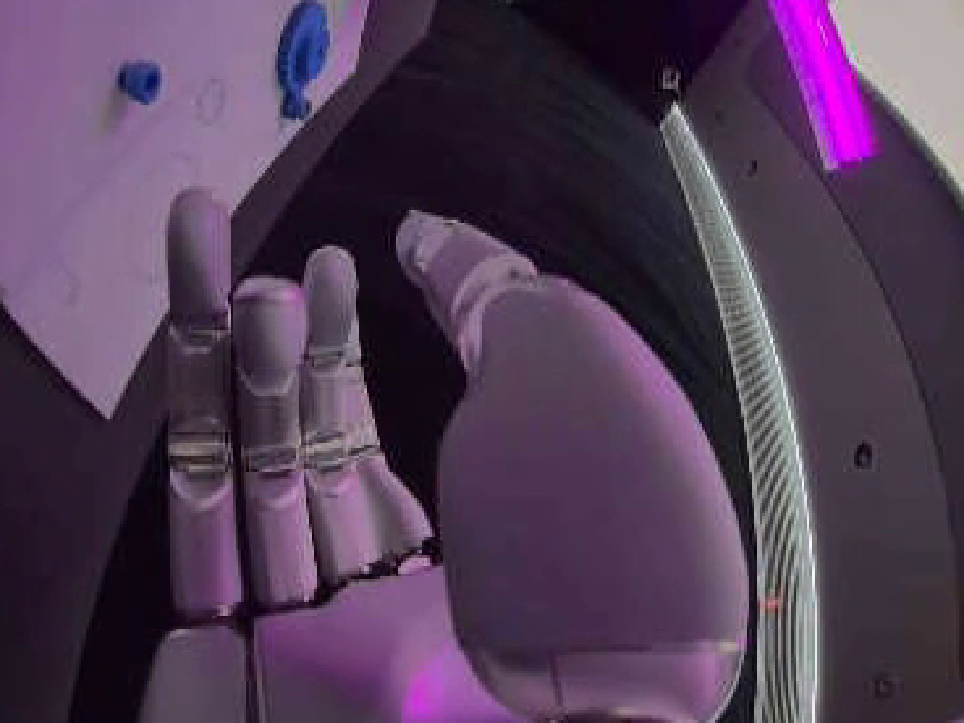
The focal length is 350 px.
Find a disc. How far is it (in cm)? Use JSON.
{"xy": [302, 37], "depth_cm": 20.9}
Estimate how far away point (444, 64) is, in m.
1.391
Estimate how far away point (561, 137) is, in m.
1.459
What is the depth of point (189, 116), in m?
0.152
